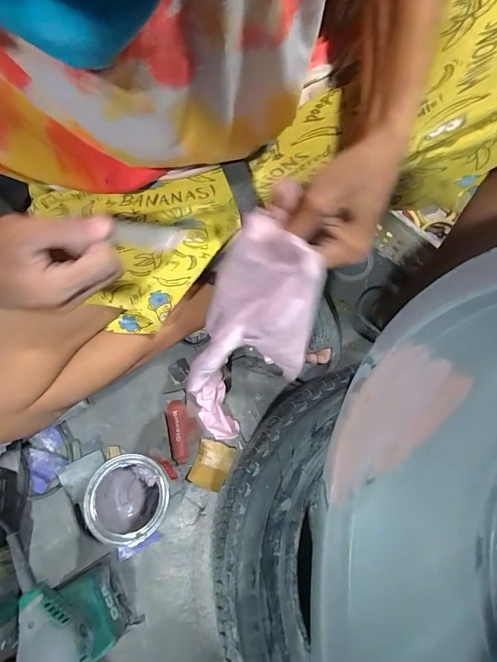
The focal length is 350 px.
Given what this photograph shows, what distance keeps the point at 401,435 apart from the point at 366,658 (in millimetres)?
240

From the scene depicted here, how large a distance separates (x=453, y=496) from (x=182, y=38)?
534 mm

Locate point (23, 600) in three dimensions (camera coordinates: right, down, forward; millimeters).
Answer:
(-262, 313, 406)

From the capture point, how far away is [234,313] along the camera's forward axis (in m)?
0.376

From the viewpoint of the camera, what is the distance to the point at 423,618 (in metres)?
0.404

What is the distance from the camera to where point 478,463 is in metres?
0.428

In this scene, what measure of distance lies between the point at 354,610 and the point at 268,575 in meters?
0.106

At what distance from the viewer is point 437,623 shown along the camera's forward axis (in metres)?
0.403

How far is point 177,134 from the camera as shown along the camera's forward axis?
0.250 meters

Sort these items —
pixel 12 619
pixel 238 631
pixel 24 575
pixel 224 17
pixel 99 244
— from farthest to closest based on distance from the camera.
pixel 12 619 > pixel 24 575 > pixel 238 631 > pixel 99 244 > pixel 224 17

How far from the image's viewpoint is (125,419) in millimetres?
594

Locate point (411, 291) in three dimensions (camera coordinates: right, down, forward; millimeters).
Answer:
(281, -69, 602)

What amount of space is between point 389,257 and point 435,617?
0.558 m

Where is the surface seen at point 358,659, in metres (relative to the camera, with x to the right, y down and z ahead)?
(0.119, 0.354, 0.376)

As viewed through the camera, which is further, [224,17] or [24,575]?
[24,575]

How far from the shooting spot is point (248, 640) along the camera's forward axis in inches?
14.89

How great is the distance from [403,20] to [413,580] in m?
0.562

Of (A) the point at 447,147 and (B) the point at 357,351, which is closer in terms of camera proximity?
(A) the point at 447,147

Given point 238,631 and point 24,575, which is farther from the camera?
point 24,575

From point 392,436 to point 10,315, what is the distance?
0.465 meters

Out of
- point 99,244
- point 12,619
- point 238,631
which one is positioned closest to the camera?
point 99,244

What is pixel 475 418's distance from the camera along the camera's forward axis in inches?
15.73

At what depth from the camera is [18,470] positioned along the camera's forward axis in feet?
1.822
